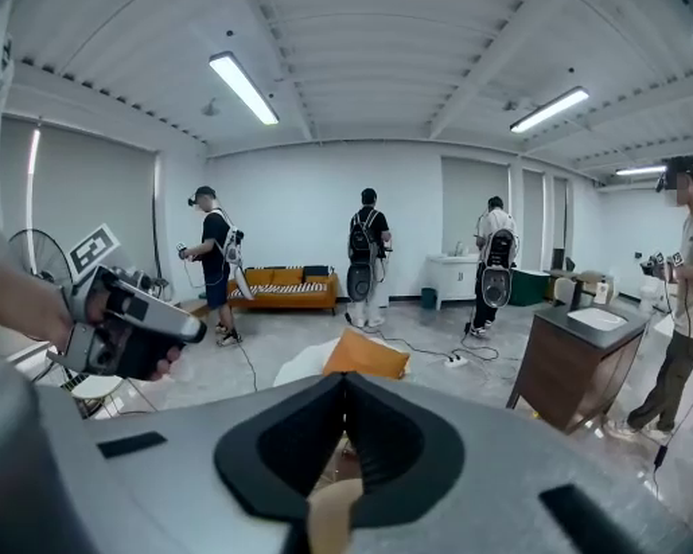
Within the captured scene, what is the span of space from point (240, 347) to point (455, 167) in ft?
14.520

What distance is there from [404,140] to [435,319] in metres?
2.984

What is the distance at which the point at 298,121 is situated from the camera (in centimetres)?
235.8

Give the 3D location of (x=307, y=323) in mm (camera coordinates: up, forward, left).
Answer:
(-663, 2821, 554)

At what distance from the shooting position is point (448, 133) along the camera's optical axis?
9.225 feet

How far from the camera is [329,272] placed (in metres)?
3.456

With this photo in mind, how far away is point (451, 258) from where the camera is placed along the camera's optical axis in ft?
9.722

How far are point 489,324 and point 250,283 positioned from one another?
3.684 metres

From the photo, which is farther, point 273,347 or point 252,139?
point 252,139

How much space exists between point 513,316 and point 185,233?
5380 millimetres

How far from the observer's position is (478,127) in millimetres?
2429

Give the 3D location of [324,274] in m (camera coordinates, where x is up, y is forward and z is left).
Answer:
(0.035, 3.442, 0.367)

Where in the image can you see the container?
[330, 514]

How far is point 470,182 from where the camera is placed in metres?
3.241

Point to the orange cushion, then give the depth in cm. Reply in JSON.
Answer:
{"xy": [363, 352], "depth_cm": 130.2}

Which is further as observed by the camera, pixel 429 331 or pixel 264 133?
pixel 264 133

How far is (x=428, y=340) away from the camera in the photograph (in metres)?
2.213

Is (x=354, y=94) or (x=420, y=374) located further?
(x=354, y=94)

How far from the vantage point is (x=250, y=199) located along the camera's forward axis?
329.4 cm
